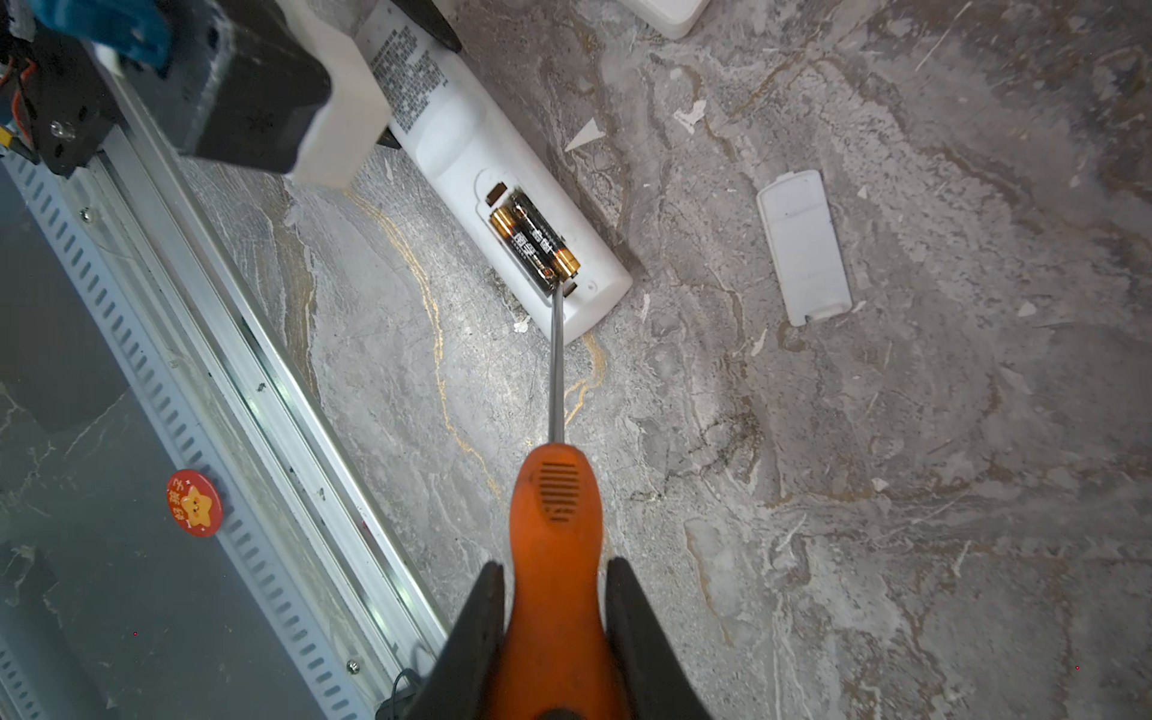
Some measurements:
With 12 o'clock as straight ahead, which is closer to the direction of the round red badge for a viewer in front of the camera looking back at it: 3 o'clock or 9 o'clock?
3 o'clock

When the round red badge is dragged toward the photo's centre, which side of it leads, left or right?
right

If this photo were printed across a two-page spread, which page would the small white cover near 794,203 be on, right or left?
right

